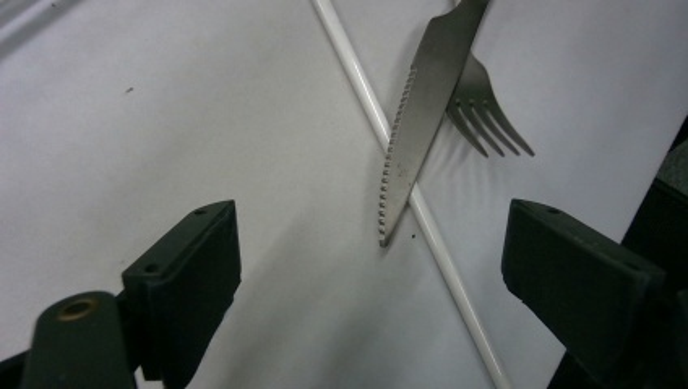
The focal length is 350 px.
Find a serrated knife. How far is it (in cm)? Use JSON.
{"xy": [443, 51], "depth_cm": 14.4}
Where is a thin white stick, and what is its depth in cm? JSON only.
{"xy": [479, 337], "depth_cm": 12.5}
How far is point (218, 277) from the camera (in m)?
0.081
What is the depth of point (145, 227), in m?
0.126
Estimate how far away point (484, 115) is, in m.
0.139
